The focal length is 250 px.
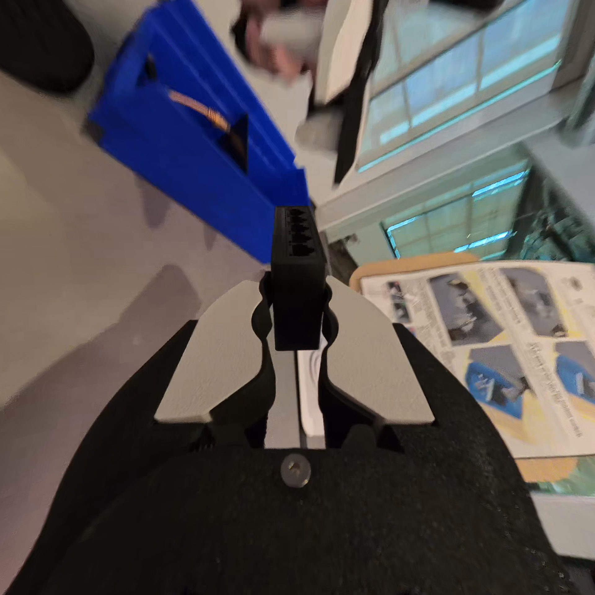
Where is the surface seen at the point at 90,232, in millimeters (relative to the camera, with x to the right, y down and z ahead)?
(-178, -56, 216)

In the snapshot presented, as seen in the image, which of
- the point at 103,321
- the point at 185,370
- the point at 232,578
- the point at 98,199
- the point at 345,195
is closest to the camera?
the point at 232,578

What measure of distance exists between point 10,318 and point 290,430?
1.104 feet

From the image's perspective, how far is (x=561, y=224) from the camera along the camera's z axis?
9.828ft

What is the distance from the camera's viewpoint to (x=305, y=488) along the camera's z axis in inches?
1.84

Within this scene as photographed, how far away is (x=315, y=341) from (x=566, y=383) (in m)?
0.42

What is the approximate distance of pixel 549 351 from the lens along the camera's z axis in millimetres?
361

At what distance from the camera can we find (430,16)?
6.888 ft

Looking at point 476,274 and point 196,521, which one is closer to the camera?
point 196,521

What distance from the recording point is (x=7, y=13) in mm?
192

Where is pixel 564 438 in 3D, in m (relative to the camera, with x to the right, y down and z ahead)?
(0.332, 0.175, 0.310)

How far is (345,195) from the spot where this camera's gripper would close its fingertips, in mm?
3737

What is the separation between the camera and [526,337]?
1.216 feet

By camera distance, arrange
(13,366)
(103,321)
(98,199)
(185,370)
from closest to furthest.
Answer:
(185,370) → (13,366) → (103,321) → (98,199)

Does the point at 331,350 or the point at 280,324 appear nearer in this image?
the point at 331,350

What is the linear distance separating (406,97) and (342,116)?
330.0 centimetres

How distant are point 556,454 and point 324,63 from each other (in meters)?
0.47

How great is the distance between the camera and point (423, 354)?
0.08 metres

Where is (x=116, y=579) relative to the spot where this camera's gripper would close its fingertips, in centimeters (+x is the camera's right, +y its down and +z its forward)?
(-2.6, 5.1, -10.6)

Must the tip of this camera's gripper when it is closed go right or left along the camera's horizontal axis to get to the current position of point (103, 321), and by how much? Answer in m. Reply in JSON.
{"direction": "left", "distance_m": 0.158}

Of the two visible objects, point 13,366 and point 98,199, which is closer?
point 13,366

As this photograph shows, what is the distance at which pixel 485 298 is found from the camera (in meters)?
0.40

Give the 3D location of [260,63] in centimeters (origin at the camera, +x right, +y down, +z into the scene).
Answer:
(-3.0, -19.1, 20.4)

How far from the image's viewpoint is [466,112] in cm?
278.9

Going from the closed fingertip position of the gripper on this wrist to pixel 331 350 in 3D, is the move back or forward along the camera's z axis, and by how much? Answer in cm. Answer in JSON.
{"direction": "back", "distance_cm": 6.2}

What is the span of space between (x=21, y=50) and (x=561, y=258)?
4877 millimetres

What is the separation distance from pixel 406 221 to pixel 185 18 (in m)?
4.58
